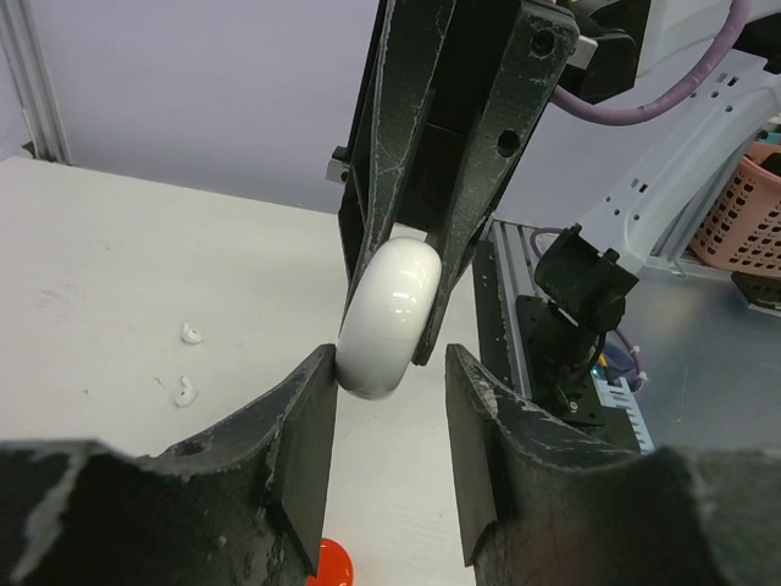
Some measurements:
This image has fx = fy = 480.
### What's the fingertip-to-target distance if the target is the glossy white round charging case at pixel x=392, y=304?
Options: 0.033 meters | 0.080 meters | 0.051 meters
0.033 meters

